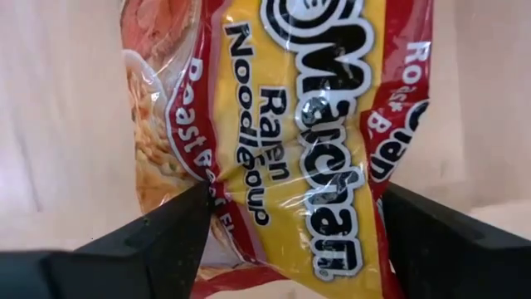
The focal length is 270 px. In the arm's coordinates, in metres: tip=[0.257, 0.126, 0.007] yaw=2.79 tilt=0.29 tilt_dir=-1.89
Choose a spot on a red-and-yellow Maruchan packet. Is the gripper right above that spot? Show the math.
Red-and-yellow Maruchan packet: at (290, 124)
Spot straight below the gripper: (291, 194)
Offset right in the picture ≈ -0.003 m
Offset up in the picture ≈ 0.028 m
Picture right, in the arm's axes = (cos(yaw), sin(yaw)) = (cos(2.79), sin(2.79)) = (-0.939, 0.344)
Picture up, in the arm's axes = (-sin(yaw), cos(yaw)) = (-0.344, -0.939)
Move = offset right × picture right + offset up × picture up = -0.003 × (-0.939, 0.344) + 0.028 × (-0.344, -0.939) = (-0.007, -0.027) m
Target = tip + move = (0.257, 0.126) + (-0.007, -0.027) = (0.250, 0.099) m
Length of the move = √((-0.007)² + (-0.027)²) = 0.028 m
Lined up (within 0.02 m)? 0.028 ≥ 0.02, so no
